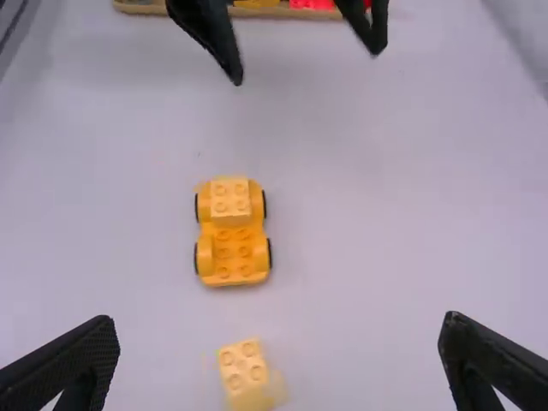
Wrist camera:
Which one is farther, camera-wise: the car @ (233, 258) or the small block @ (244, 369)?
car
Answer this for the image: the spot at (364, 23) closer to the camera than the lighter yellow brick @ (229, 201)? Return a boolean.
true
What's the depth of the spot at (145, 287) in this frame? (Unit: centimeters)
27
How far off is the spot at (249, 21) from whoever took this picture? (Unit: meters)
0.45
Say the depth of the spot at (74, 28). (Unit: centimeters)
43
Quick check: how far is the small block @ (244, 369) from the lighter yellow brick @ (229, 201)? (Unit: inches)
5
